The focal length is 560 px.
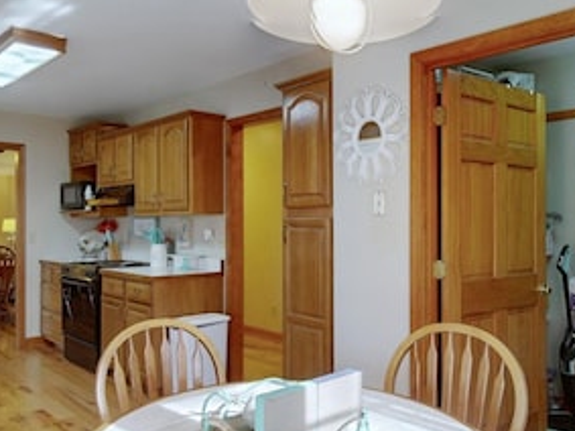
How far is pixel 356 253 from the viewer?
2.88m

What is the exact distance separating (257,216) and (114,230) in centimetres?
151

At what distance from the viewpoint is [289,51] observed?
3678mm

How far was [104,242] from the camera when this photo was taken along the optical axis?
5.83 m

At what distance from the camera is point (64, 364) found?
16.1 ft

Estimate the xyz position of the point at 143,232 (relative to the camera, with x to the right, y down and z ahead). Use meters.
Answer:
(-1.43, 0.17, 5.45)

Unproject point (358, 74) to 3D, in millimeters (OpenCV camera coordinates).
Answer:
(363, -728, 2872)

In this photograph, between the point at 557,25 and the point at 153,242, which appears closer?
the point at 557,25

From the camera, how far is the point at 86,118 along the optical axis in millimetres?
5919

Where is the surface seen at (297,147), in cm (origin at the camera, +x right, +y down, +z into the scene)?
(6, -41, 333)

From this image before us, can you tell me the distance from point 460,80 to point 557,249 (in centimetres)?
166

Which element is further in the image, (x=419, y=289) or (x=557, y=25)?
(x=419, y=289)

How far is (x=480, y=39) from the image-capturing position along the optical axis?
2.38 meters

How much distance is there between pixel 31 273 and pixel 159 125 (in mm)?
2299

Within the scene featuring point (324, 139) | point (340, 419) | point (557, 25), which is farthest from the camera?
point (324, 139)

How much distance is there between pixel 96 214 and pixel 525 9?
4417 mm

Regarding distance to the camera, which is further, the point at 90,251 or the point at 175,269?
the point at 90,251

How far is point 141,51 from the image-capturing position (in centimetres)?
365

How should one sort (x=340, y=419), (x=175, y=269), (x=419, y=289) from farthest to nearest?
(x=175, y=269)
(x=419, y=289)
(x=340, y=419)

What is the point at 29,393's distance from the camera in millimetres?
4054

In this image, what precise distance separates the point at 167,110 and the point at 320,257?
257 centimetres

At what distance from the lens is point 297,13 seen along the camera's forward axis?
1513 mm

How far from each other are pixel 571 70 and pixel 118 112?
4096 mm
